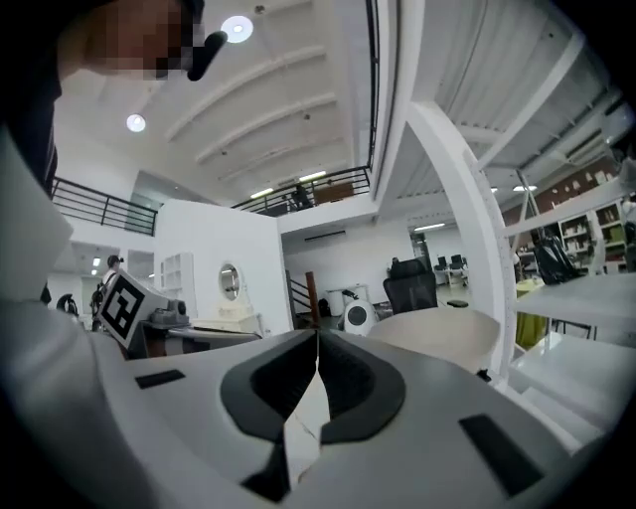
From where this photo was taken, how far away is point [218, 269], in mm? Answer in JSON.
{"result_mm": 2146}
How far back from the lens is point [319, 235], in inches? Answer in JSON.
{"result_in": 167.4}
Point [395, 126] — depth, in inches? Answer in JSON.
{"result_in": 48.0}
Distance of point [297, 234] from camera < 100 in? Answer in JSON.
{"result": false}
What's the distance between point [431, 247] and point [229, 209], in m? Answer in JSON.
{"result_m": 6.206}
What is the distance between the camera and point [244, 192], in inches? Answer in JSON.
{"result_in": 266.9}
